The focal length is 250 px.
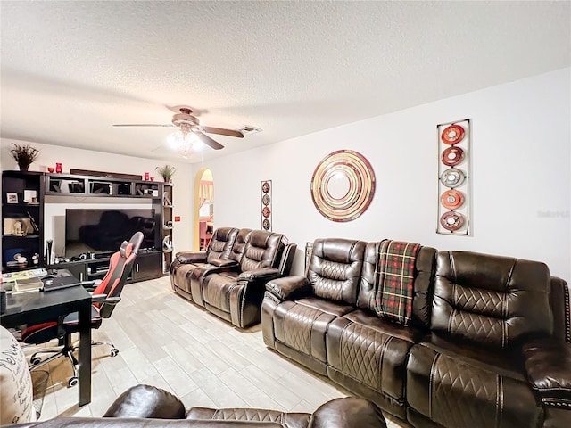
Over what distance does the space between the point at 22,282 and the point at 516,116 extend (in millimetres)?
4400

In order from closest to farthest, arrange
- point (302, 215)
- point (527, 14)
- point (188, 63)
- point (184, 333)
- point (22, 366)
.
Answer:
point (22, 366)
point (527, 14)
point (188, 63)
point (184, 333)
point (302, 215)

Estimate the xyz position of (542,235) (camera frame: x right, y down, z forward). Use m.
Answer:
(2.03, 0.17, 1.98)

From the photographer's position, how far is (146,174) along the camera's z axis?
5035mm

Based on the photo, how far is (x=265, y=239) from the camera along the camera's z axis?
145 inches

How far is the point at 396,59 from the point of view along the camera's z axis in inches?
68.5

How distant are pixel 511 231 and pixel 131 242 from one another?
368 cm

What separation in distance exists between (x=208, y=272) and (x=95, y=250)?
2.43 metres

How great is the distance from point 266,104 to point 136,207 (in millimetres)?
3922

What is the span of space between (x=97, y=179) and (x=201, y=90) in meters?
3.34

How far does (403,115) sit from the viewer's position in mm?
2674

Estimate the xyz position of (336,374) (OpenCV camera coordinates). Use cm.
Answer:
(42, 130, 203)

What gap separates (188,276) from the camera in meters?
3.72

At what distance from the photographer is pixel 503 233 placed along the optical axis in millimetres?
2139

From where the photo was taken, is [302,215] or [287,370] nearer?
[287,370]

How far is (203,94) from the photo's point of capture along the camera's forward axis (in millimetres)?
2295

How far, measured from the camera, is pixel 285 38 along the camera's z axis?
153 centimetres

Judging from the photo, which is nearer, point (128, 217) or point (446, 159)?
point (446, 159)

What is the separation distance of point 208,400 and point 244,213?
3088mm

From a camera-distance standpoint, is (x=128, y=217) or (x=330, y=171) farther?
(x=128, y=217)

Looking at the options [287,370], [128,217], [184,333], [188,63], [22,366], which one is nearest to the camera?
[22,366]

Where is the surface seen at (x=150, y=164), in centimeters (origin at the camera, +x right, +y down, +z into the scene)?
(-287, -105, 531)

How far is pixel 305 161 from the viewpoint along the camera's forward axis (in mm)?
3617
